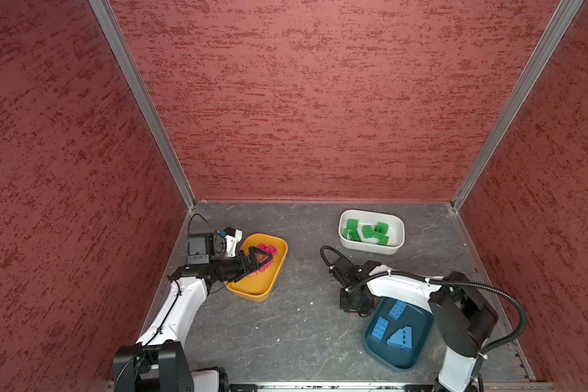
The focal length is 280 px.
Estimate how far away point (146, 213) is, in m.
0.948
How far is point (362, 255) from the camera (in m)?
1.070
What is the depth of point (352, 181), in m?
1.195
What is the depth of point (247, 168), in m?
1.140
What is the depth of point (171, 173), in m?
1.129
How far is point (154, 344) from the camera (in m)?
0.436
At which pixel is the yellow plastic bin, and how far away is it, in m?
(265, 282), 1.002 m
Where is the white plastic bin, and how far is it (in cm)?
(396, 233), 113.2 cm
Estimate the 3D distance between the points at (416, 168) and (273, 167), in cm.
58.9
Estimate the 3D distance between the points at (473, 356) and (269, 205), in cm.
94.4
